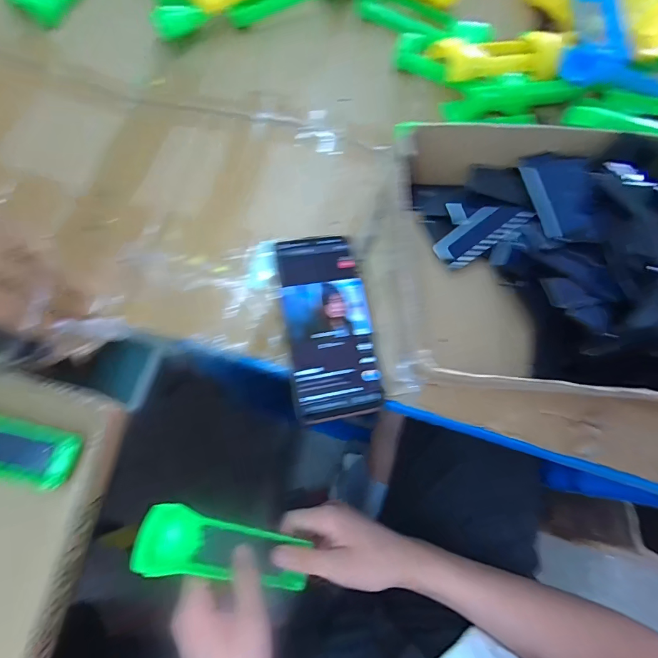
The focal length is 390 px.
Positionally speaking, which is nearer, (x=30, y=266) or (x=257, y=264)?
(x=30, y=266)

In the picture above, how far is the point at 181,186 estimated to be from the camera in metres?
0.391

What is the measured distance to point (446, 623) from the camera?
0.382 metres

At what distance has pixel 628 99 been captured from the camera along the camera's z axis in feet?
1.402

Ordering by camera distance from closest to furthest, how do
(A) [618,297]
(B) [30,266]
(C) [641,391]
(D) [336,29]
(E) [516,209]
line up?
(B) [30,266] → (C) [641,391] → (A) [618,297] → (E) [516,209] → (D) [336,29]

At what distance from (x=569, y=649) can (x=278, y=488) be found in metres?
0.790

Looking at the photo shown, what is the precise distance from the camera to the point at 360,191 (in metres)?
0.393

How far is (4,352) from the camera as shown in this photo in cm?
27.0

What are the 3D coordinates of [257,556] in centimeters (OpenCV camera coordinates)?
(-6.7, 21.2, 35.9)

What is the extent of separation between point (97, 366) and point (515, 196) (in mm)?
426

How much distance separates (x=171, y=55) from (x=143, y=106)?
0.077 m

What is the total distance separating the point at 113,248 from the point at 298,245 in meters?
0.179

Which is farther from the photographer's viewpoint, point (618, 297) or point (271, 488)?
point (271, 488)

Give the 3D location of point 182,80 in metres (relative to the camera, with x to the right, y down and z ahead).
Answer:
(-0.167, -0.285, 0.441)

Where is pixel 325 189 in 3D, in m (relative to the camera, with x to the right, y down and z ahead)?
(-0.004, -0.143, 0.394)

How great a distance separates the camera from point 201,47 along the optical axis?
0.453 m

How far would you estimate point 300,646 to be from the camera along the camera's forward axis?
388 mm

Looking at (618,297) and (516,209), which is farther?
(516,209)

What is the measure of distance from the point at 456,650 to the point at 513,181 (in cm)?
43.7

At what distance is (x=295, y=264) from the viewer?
35.2 cm

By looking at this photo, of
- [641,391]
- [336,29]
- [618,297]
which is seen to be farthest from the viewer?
[336,29]

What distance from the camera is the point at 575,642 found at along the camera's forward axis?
1.089ft

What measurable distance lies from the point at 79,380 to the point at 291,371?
19.4 cm
